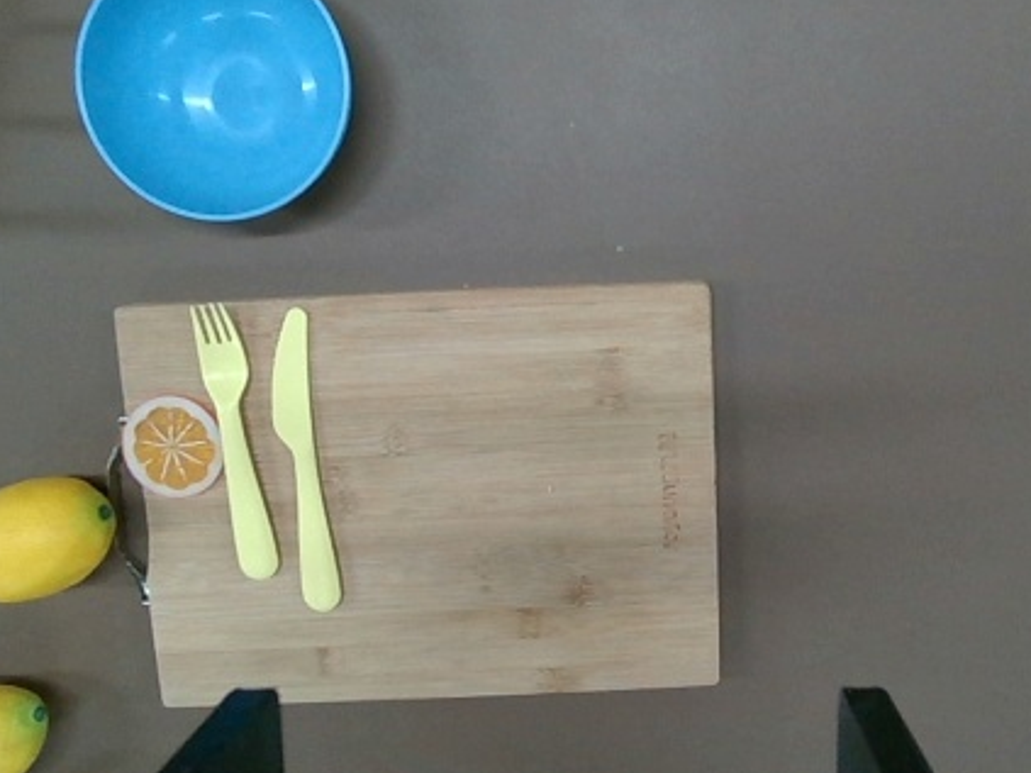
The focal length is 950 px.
(1) Between the orange at (171, 449) and the cutting board at (513, 437), which is wider in real life?
Solution: The cutting board
(2) Which lateral direction should the orange at (171, 449) be displaced in so that it is horizontally centred in the frame, the camera remaining stationary?
Solution: Right
(3) Can you tell me if the orange at (171, 449) is right or left of the cutting board at (513, 437) in this shot?
Solution: Left
